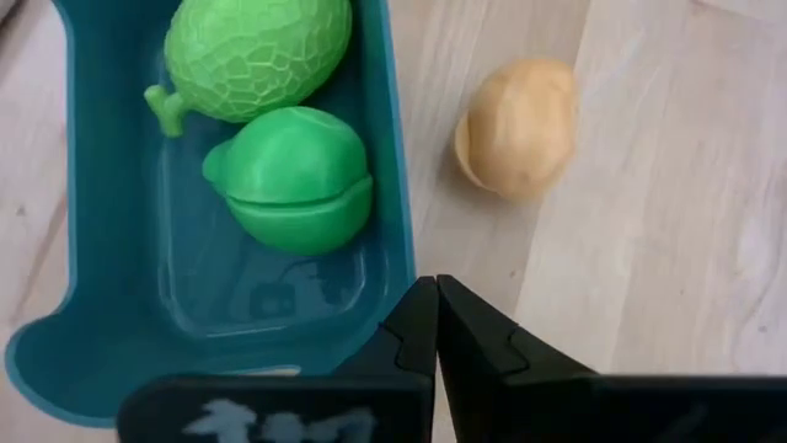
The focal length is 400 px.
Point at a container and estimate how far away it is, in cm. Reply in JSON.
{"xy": [192, 302], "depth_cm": 15.3}
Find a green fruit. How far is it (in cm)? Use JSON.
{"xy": [252, 49], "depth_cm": 12.7}
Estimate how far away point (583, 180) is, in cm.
17.9
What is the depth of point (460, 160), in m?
0.152
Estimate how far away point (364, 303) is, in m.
0.159
